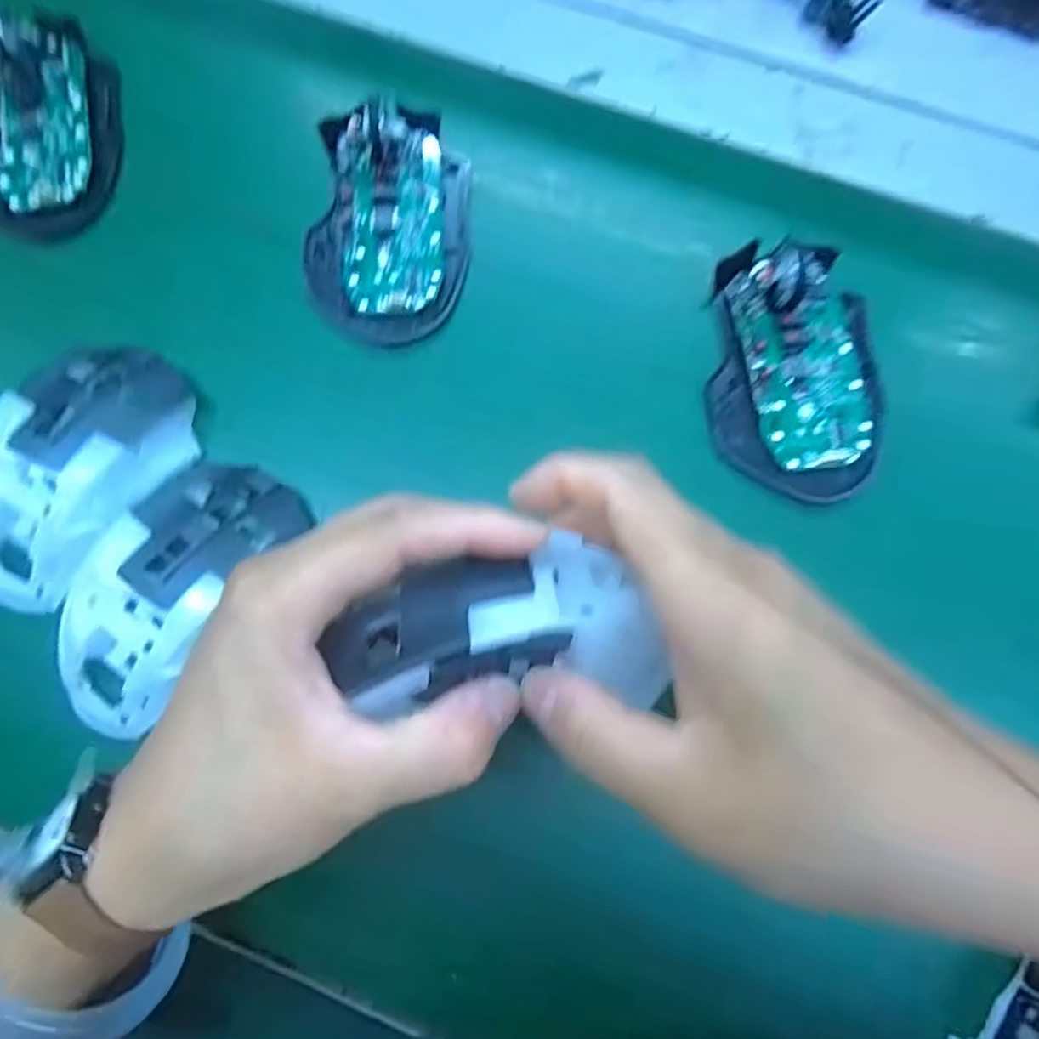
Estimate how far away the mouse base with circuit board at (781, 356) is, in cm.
28.5
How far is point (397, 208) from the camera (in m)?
0.29
